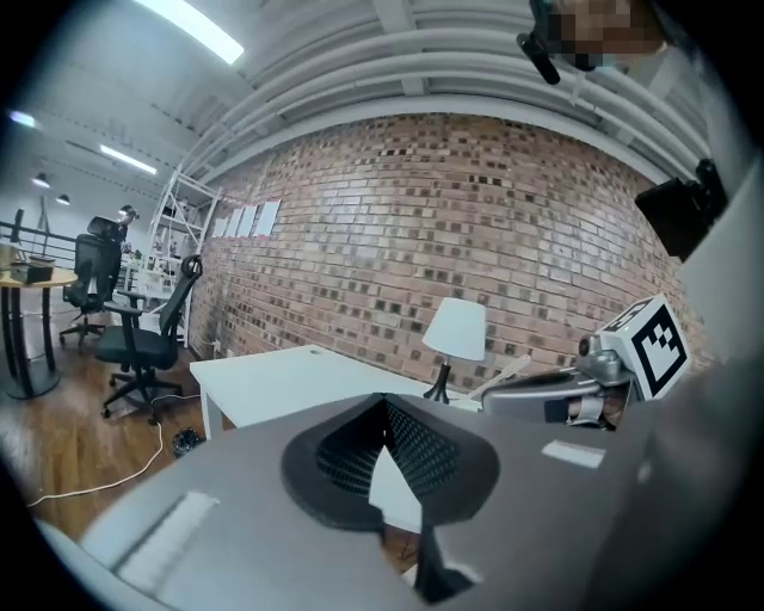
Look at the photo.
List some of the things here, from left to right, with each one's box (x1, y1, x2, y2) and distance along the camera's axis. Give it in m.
1. white paper sheet: [226, 209, 244, 237]; 1.338 m
2. white paper sheet: [236, 205, 258, 236]; 1.259 m
3. white paper sheet: [254, 199, 281, 236]; 1.160 m
4. white table lamp: [423, 297, 486, 405]; 0.510 m

